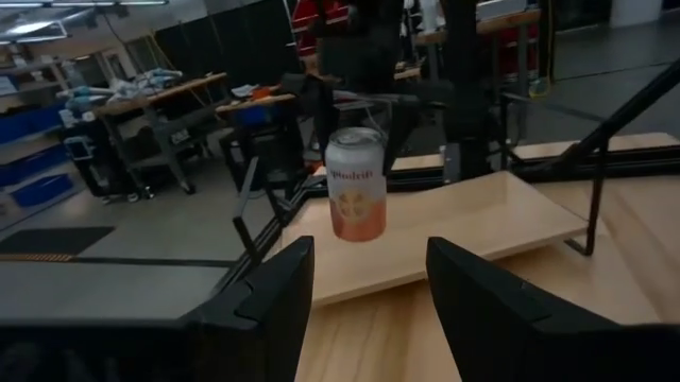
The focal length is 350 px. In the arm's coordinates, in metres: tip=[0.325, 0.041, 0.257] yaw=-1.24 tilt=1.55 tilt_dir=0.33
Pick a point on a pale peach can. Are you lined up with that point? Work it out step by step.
Pale peach can: pixel (355, 150)
Spot straight below the gripper: below the picture
Error right in the picture ≈ -0.003 m
Error up in the picture ≈ 0.249 m
Picture right, in the arm's axes = (cos(yaw), sin(yaw)) = (cos(-1.24), sin(-1.24)) = (0.325, -0.946)
Picture up, in the arm's axes = (-sin(yaw), cos(yaw)) = (0.946, 0.325)
Move = error right × picture right + error up × picture up = -0.003 × (0.325, -0.946) + 0.249 × (0.946, 0.325) = (0.235, 0.084) m
New position = tip + move = (0.325, 0.041) + (0.235, 0.084) = (0.560, 0.125) m
Distance to move = √(0.235² + 0.084²) = 0.250 m
Lined up (within 0.02 m)? 0.250 ≥ 0.02, so no
